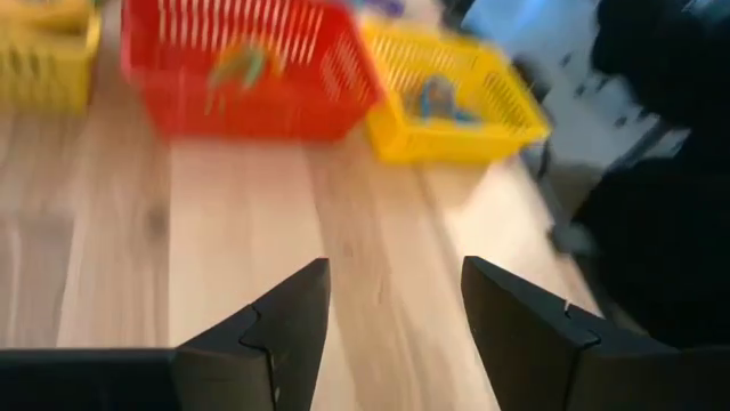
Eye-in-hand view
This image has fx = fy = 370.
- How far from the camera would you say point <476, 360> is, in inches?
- 9.4 in
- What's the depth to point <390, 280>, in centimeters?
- 24.4 cm
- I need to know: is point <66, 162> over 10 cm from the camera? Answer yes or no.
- yes
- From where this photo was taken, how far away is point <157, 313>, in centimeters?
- 18.1 cm
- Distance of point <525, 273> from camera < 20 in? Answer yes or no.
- yes
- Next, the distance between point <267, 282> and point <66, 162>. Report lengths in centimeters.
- 12.8 cm
